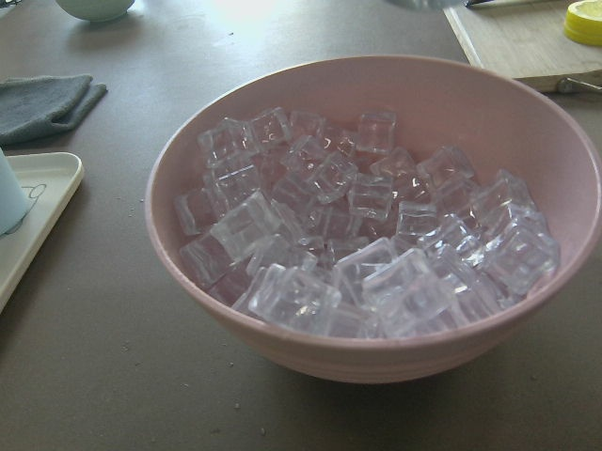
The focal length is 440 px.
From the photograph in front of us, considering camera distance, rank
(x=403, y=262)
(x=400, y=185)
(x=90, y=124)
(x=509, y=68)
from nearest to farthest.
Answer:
(x=403, y=262) → (x=400, y=185) → (x=509, y=68) → (x=90, y=124)

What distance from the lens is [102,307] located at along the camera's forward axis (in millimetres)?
280

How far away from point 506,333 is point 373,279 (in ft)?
0.168

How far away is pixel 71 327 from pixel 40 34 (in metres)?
0.596

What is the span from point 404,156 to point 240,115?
105 millimetres

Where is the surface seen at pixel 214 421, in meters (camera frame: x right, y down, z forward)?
(-0.044, 0.097, 0.220)

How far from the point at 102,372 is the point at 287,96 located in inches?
7.71

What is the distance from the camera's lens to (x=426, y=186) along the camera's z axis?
26.4 cm

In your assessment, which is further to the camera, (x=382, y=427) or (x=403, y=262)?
(x=382, y=427)

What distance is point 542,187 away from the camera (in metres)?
0.215

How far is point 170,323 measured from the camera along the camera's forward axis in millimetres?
265

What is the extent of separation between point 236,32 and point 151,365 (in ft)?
1.559

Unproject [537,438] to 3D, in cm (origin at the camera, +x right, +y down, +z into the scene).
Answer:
(10.7, 9.5, 19.7)

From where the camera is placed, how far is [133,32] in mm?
626

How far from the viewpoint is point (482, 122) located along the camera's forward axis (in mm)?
252

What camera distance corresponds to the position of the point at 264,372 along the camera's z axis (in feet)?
0.771

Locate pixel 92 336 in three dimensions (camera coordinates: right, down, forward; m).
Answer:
(-0.126, 0.066, 0.264)

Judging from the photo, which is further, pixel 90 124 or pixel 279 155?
pixel 90 124

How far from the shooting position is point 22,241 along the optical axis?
0.328 metres

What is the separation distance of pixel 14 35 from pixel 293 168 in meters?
0.673

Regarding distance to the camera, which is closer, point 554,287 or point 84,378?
point 554,287

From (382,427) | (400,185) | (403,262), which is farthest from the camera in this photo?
(400,185)

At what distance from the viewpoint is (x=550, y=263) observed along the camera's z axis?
0.169m
